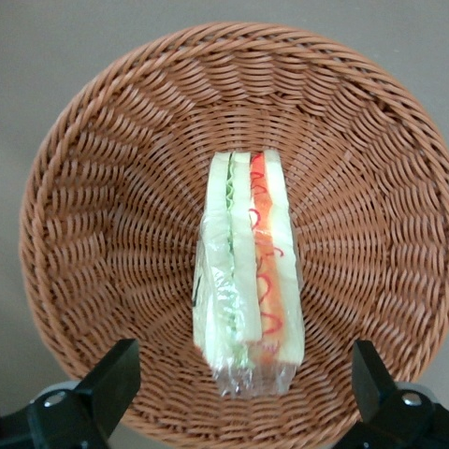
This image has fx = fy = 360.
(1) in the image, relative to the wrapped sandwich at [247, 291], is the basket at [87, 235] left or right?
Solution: Left
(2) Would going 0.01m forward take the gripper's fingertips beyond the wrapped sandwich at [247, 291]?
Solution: No
